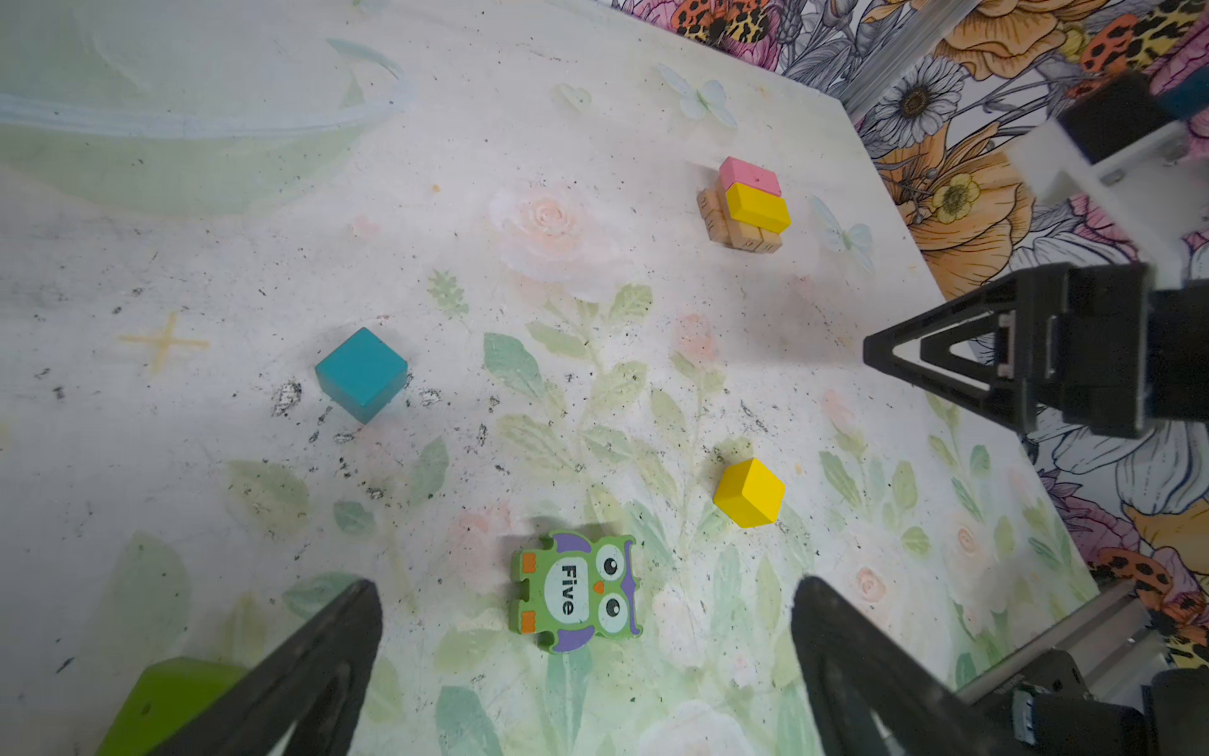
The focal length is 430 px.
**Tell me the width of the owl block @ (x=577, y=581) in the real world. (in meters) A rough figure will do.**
0.06 meters

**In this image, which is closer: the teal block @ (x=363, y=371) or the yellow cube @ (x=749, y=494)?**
The teal block

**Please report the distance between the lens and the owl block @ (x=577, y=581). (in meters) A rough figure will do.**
0.23 meters

